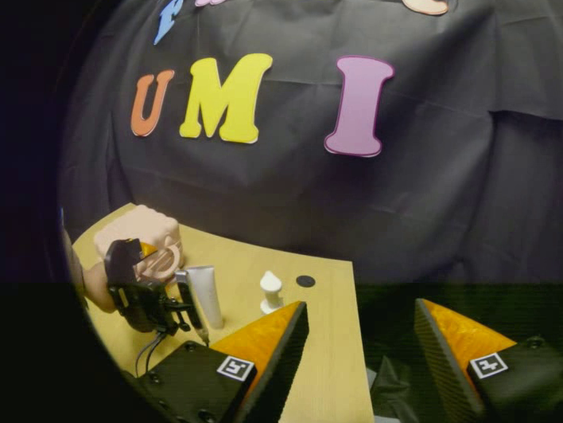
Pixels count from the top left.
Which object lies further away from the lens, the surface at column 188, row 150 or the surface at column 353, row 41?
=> The surface at column 188, row 150.
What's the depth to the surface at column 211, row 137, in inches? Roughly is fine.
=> Around 31 inches.
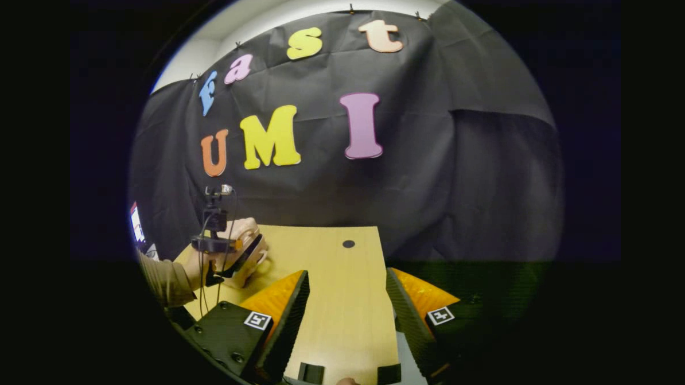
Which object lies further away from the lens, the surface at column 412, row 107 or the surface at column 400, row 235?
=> The surface at column 400, row 235.
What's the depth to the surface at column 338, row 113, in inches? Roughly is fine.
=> Around 30 inches.
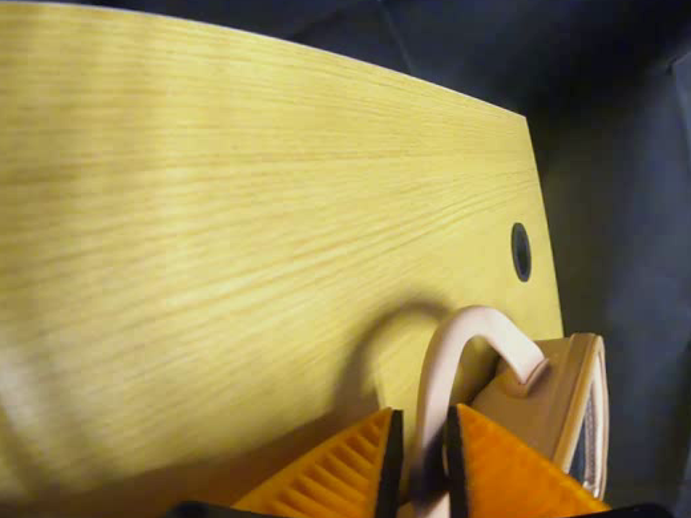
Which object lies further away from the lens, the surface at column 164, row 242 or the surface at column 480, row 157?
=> The surface at column 480, row 157.
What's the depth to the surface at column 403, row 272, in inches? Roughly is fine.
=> Around 7 inches.
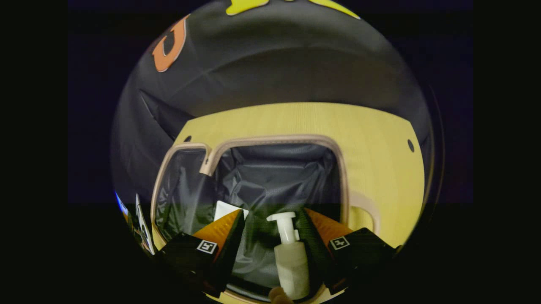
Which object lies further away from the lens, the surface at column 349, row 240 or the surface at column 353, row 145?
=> The surface at column 353, row 145.
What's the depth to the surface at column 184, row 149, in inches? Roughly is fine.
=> Around 12 inches.
